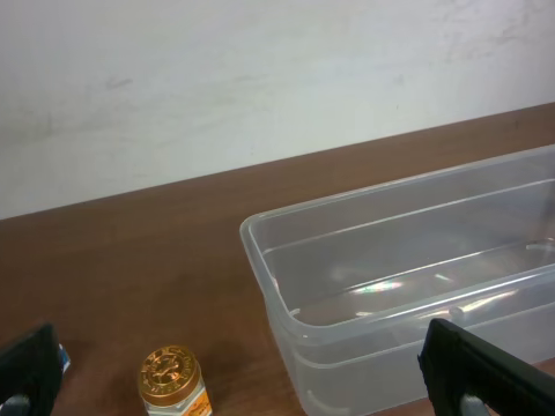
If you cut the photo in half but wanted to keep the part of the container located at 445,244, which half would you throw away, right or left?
Left.

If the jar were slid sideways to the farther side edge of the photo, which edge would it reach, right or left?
Right.

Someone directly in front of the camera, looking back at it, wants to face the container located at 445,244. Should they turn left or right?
Left.

